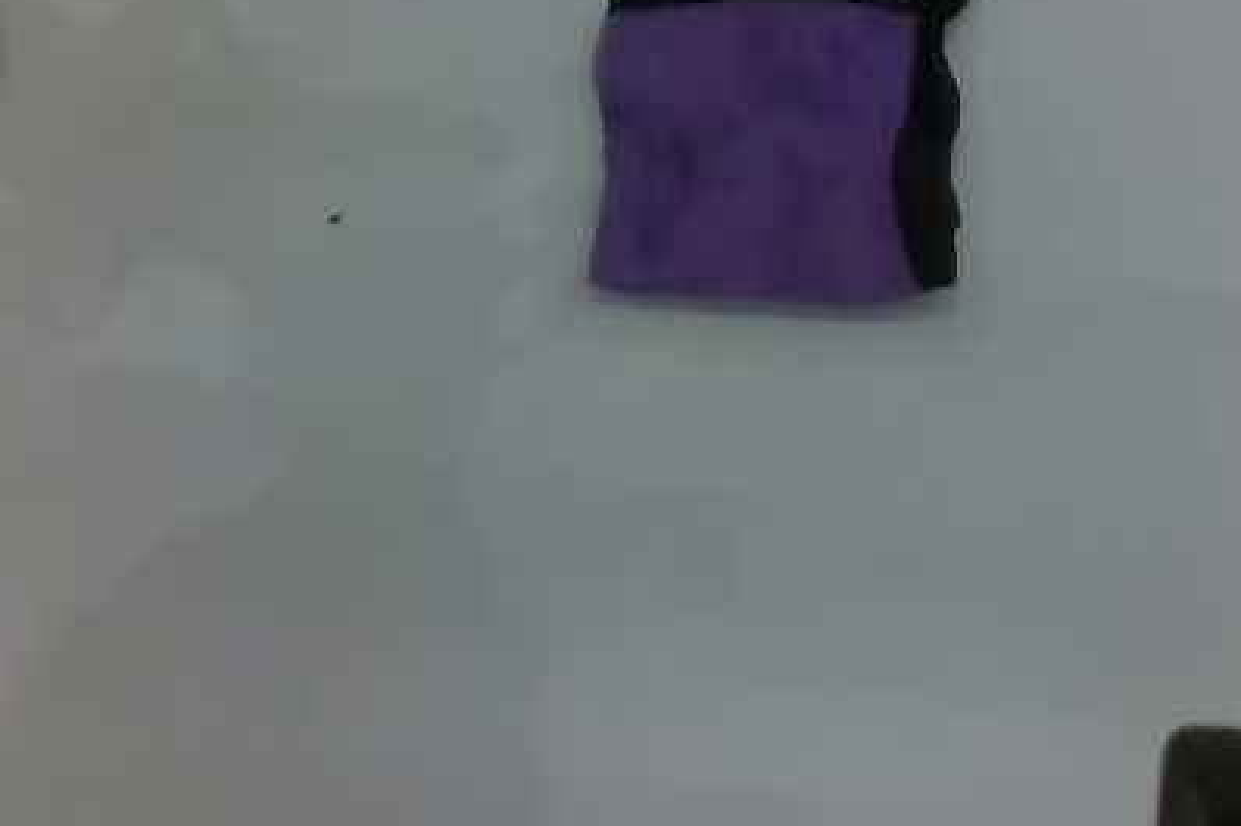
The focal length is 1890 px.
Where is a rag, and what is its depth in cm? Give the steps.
Location: (753, 179)
Edge pixels: (599, 115), (957, 121)
Size in the image = sqrt((957 - 599)**2 + (121 - 115)**2) = 358 px
Actual size ~ 11.2 cm
Distance from the camera = focal length * actual size / size in the image = 1890 * 11.2 / 358 = 59.1 cm
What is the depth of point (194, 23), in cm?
64.4
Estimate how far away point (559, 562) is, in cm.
52.6
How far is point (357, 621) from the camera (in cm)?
52.2
